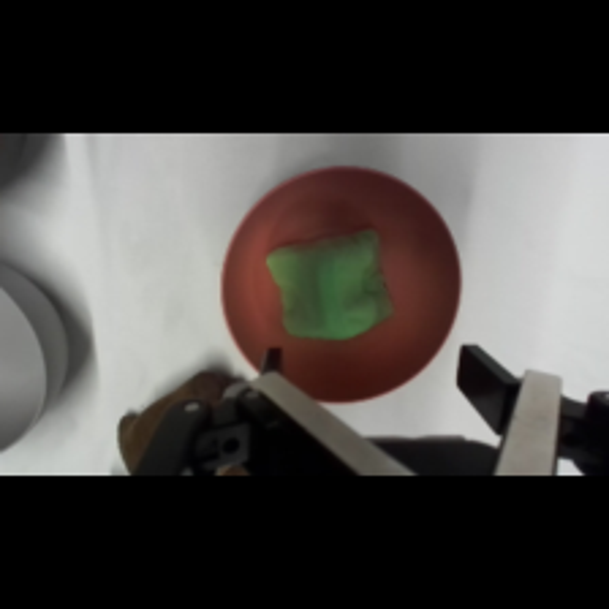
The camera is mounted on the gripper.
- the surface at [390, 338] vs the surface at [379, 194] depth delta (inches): 1.8
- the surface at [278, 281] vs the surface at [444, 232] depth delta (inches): 1.7
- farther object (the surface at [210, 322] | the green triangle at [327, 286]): surface at [210, 322]
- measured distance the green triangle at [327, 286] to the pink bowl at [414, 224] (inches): 3.1
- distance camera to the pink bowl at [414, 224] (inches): 9.5
